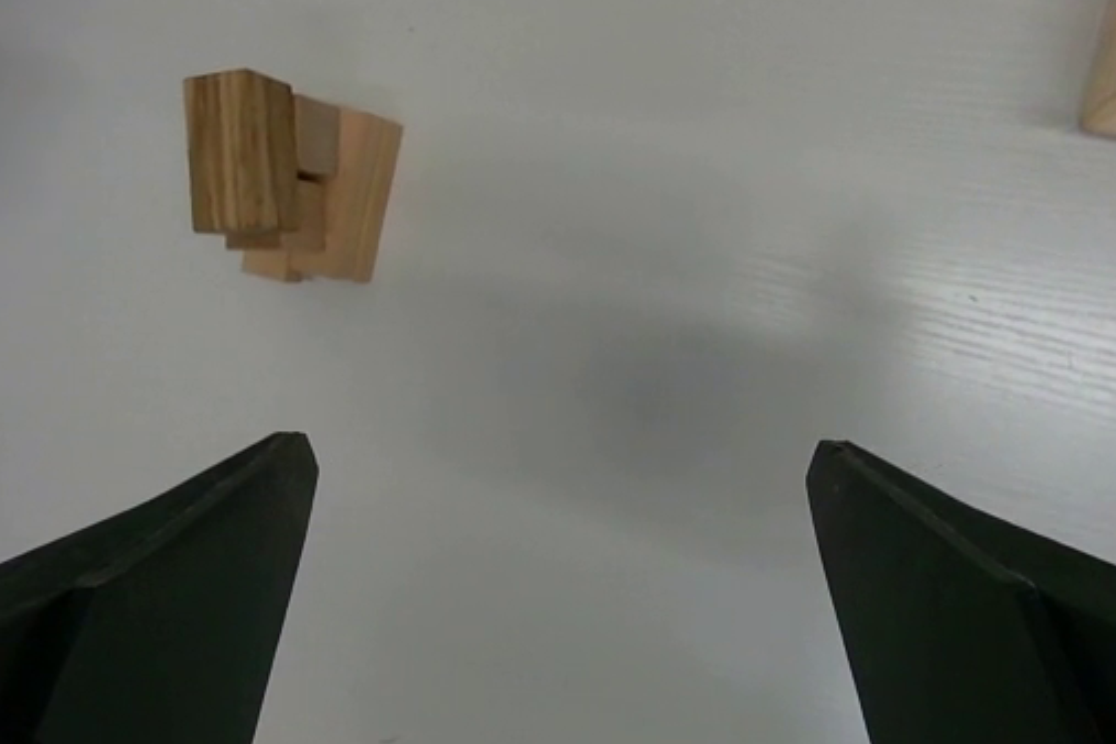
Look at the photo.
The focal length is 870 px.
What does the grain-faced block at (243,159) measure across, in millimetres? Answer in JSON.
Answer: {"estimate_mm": 39}
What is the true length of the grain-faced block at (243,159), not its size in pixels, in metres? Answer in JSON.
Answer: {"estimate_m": 0.061}
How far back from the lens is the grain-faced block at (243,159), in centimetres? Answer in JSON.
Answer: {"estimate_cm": 32.4}
